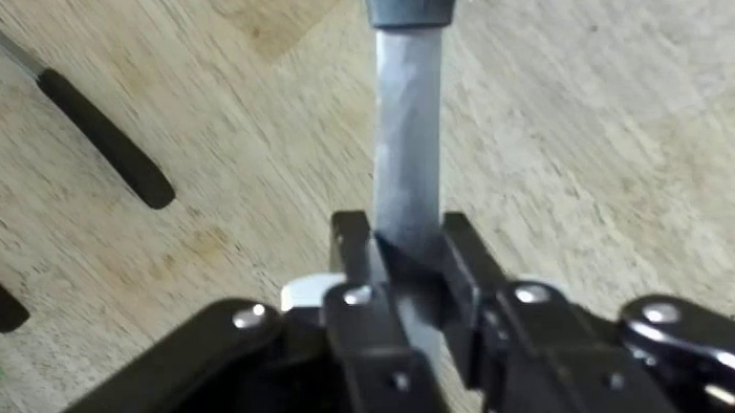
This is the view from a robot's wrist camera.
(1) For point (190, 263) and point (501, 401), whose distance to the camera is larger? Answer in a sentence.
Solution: Point (190, 263) is farther.
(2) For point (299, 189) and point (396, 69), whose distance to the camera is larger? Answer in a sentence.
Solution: Point (299, 189) is farther.
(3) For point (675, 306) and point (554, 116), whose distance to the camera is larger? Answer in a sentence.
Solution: Point (554, 116) is farther.
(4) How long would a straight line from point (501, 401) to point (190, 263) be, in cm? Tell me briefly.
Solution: About 22.2 centimetres, straight-line.
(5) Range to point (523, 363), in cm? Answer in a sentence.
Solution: I'd estimate 11.4 centimetres.
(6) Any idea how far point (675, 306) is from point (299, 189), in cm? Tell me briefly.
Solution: ~21.3 centimetres
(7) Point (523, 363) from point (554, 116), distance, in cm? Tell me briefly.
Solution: Roughly 23.5 centimetres in a straight line.
